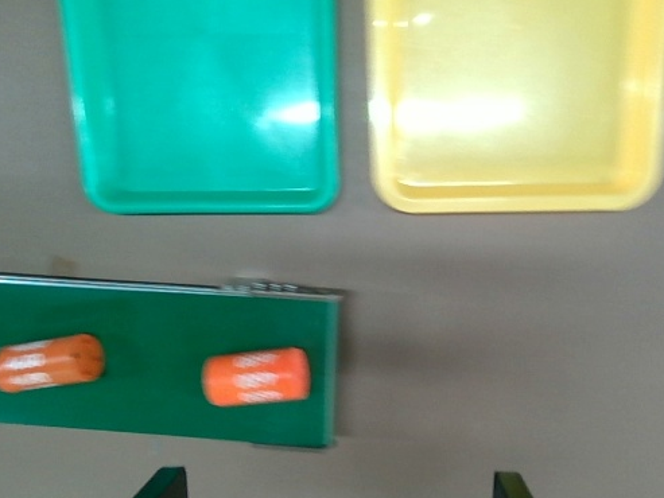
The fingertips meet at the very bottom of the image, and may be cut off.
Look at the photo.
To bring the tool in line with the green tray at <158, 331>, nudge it left.
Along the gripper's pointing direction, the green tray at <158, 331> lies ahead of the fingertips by 13.2 in.
